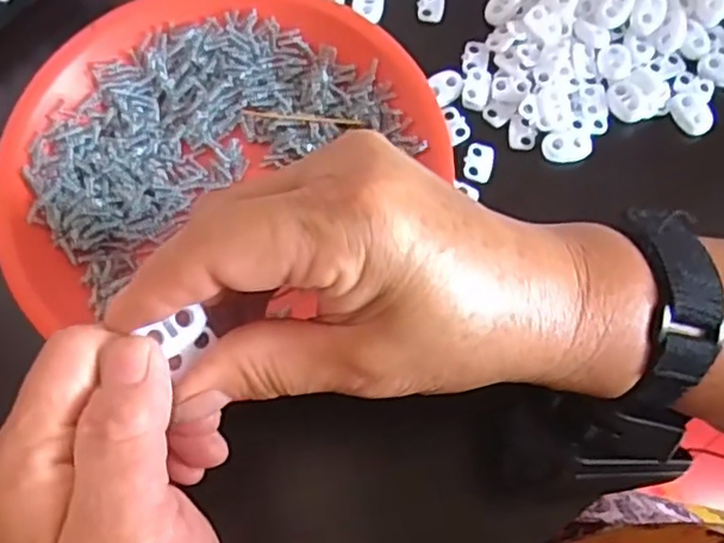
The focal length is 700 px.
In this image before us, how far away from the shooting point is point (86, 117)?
0.328 meters

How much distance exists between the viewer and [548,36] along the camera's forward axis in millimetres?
344

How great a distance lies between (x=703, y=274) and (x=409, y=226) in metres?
0.113

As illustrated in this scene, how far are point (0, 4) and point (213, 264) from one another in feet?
0.818

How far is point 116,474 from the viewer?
0.168 metres

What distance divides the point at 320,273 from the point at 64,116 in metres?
0.206

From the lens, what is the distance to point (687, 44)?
0.347m

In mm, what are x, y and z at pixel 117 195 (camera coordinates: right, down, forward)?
(-111, -34, 317)

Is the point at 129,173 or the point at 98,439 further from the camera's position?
the point at 129,173

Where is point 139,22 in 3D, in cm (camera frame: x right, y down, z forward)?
(-10.5, -11.7, 33.5)

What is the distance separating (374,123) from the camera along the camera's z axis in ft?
1.068

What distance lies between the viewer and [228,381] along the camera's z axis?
19.9 centimetres

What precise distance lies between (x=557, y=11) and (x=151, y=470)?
28.7 centimetres

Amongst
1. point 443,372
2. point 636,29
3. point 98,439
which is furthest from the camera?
point 636,29

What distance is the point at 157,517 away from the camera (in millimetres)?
170

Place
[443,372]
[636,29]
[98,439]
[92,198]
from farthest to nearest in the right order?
1. [636,29]
2. [92,198]
3. [443,372]
4. [98,439]

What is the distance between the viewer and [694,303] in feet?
0.722

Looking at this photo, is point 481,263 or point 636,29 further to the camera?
point 636,29

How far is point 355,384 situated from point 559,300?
0.066m

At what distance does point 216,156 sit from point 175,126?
24 mm

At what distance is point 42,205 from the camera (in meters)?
0.308

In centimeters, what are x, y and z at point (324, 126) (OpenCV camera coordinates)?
(-1.8, -6.7, 33.0)
